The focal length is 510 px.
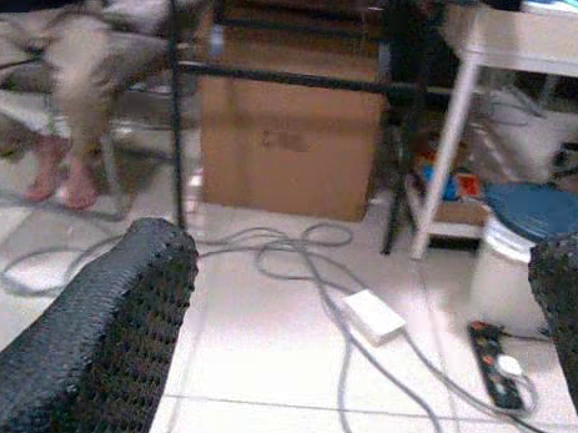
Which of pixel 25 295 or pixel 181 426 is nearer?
pixel 181 426

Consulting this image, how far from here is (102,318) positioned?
0.067 meters

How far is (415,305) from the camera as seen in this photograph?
49.16 inches

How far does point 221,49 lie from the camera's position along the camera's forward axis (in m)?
1.176

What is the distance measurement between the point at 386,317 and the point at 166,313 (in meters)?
1.121

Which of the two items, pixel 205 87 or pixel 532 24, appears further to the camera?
pixel 205 87

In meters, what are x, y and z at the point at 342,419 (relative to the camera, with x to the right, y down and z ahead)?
(0.106, 0.397, 0.994)

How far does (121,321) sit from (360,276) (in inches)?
50.27

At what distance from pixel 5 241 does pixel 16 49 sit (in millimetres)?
477

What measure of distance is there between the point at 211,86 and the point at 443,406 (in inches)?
37.41

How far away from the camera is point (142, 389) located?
75 mm

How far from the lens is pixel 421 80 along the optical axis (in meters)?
1.131

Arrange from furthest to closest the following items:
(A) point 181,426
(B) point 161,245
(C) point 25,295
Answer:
(C) point 25,295 → (A) point 181,426 → (B) point 161,245

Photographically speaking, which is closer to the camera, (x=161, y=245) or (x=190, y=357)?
(x=161, y=245)

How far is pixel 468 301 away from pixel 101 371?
1309mm

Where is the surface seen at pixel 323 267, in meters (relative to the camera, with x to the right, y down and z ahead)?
(0.093, 0.133, 1.340)

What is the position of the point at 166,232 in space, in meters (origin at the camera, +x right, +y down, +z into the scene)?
(-0.022, 0.003, 0.092)

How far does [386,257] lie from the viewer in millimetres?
1385

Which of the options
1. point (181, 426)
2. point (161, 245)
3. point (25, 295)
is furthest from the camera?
point (25, 295)

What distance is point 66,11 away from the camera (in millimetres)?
1303

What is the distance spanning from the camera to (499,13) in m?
1.075

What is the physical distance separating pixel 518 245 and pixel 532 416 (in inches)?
13.94

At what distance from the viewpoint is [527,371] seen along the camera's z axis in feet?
3.626
